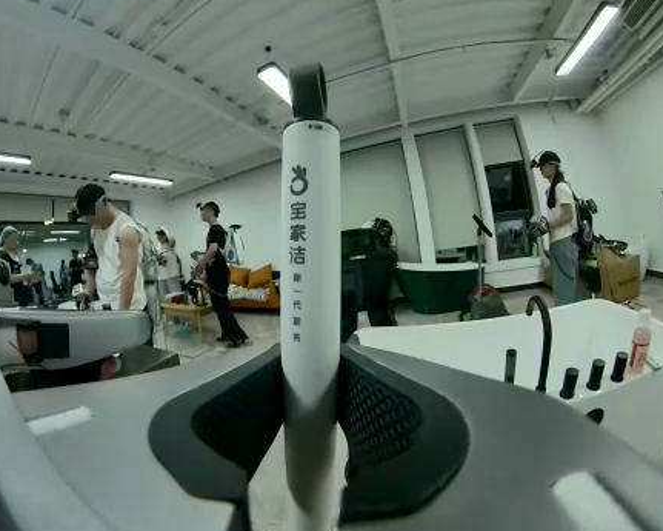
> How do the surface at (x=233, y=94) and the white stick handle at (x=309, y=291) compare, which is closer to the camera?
the white stick handle at (x=309, y=291)
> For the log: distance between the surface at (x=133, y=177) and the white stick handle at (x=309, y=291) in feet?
13.6 feet
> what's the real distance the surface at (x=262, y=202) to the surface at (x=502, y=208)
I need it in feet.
13.1 feet
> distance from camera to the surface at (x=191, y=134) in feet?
8.4 feet
